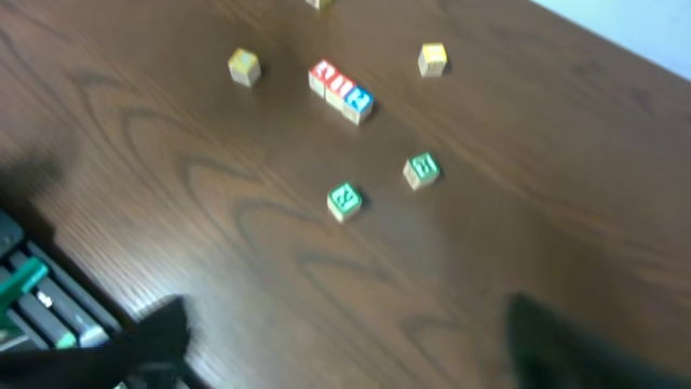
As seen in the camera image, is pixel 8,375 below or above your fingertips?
below
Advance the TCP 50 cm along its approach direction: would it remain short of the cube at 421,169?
no
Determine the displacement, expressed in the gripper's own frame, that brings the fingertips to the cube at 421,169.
right 0.092 m; down 0.076 m; forward 0.319 m
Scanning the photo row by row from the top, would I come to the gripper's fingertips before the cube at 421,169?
no
